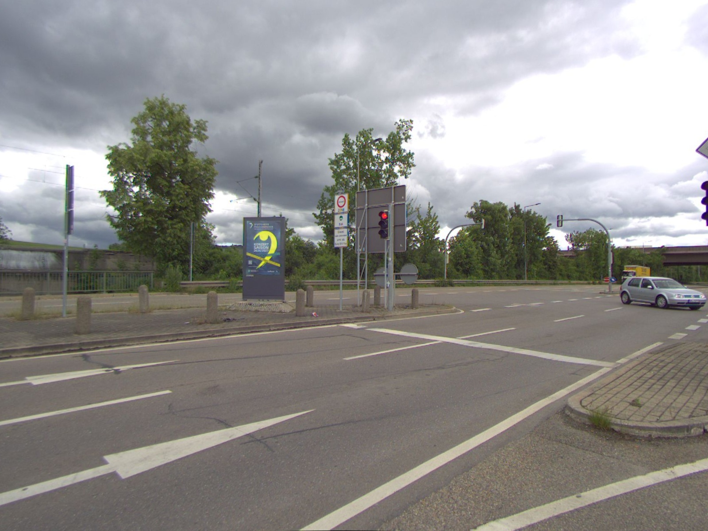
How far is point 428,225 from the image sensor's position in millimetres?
45759

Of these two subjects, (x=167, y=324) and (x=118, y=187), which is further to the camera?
(x=118, y=187)

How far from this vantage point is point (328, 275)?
3253cm

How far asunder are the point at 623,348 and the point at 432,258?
36192 mm

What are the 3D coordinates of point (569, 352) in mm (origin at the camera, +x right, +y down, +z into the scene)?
(3875, 1510, 7948)

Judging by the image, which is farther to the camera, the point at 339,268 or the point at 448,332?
the point at 339,268

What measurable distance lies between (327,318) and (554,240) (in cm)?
6958

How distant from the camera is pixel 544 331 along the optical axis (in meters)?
10.8

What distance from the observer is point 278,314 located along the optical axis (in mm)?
11575

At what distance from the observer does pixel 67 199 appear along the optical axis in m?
10.9

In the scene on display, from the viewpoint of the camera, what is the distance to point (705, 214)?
913 cm

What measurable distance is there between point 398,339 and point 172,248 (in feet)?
60.1

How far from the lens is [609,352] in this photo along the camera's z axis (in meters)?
8.24

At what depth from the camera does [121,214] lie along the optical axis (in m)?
24.0

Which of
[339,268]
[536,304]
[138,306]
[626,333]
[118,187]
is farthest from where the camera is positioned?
[339,268]

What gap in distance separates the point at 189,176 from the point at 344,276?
13.3 m

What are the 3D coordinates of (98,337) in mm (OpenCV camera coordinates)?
(-4630, 1257, 7776)

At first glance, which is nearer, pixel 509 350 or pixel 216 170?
pixel 509 350

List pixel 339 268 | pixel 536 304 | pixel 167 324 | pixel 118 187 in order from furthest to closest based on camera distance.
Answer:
pixel 339 268
pixel 118 187
pixel 536 304
pixel 167 324

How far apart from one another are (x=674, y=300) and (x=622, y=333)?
1276cm

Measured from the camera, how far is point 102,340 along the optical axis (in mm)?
7789

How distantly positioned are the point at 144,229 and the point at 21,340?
18.1 meters

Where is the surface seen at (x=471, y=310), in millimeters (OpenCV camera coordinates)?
(4203, 1551, 15653)
